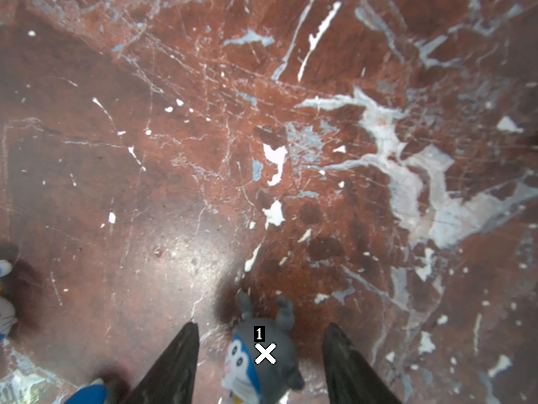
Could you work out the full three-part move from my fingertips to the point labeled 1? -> 4 mm right, 0 mm down, 8 mm back
